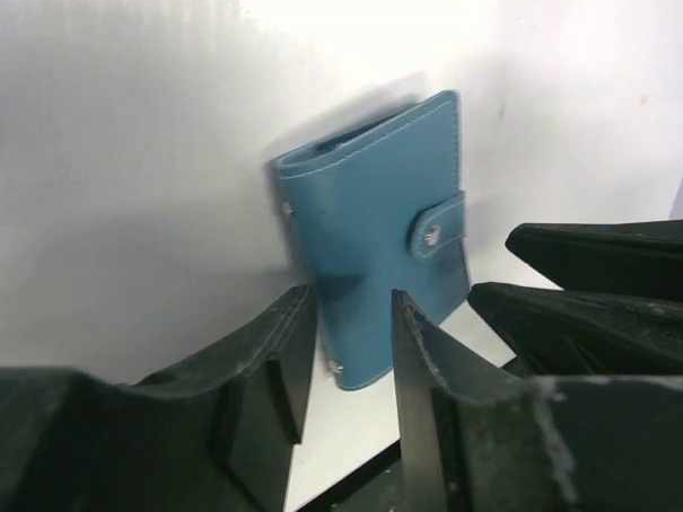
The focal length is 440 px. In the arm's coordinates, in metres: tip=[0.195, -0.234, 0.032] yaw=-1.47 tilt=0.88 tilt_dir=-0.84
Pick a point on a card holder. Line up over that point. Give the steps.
Card holder: at (375, 196)
Spot straight below the gripper: (320, 276)
Gap right in the image ≈ 0.022 m
Gap up in the image ≈ 0.027 m
Image right, in the arm's axes = (cos(yaw), sin(yaw)) = (cos(-1.47), sin(-1.47)) = (0.101, -0.995)
Image up, in the arm's axes = (-sin(yaw), cos(yaw)) = (0.995, 0.101)
Move = gap right × image right + gap up × image up = 0.022 × (0.101, -0.995) + 0.027 × (0.995, 0.101) = (0.029, -0.019) m
Target = tip + move = (0.195, -0.234) + (0.029, -0.019) = (0.224, -0.253) m
Length of the move = √(0.029² + (-0.019)²) = 0.035 m
Lined up already (within 0.02 m)? 0.035 ≥ 0.02, so no
